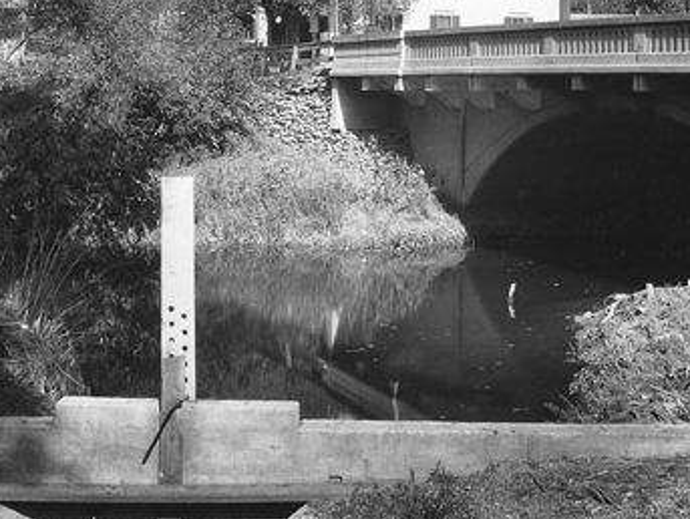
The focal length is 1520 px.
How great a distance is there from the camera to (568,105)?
28.9 m

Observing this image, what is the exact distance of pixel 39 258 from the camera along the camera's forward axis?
19085 millimetres

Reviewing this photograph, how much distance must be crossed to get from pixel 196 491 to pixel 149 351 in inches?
342

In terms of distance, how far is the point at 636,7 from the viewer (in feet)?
214

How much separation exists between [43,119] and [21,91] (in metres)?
6.18

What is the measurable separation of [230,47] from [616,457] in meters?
23.4

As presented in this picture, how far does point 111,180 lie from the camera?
20.7m

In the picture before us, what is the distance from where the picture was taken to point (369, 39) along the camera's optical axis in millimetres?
35766

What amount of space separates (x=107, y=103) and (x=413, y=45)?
8.62 metres

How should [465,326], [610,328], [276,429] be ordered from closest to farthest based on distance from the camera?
[276,429], [610,328], [465,326]

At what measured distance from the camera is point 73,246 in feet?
65.3

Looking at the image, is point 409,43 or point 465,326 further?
point 409,43

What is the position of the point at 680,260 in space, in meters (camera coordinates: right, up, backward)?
(6.54, -0.02, -29.29)

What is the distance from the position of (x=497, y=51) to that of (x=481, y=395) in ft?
40.3

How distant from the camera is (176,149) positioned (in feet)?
108

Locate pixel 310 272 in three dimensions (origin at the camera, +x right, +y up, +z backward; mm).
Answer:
(-656, -254, -29682)

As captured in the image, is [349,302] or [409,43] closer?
[349,302]

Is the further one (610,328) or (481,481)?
(610,328)

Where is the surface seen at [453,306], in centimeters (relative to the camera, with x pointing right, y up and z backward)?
(183, -80, -2562)

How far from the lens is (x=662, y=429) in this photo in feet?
32.7

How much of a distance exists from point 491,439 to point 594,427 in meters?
0.70

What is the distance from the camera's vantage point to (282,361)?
69.6 ft

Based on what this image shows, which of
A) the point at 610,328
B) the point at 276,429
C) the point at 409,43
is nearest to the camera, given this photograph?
the point at 276,429
